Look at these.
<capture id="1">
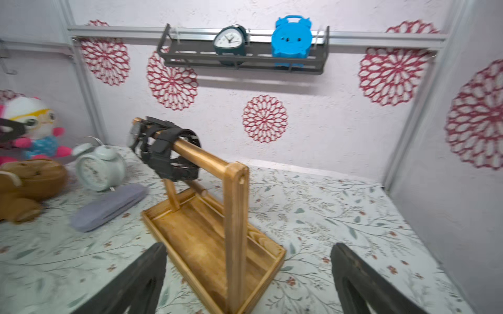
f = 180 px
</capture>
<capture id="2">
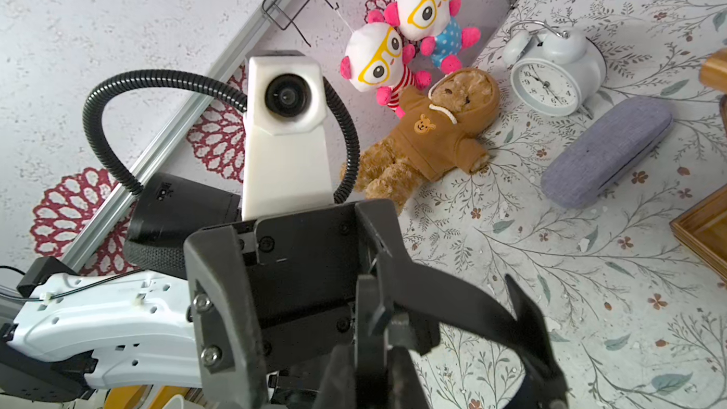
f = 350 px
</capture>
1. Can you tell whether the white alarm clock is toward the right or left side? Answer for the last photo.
Right
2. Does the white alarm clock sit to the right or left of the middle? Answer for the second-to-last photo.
Left
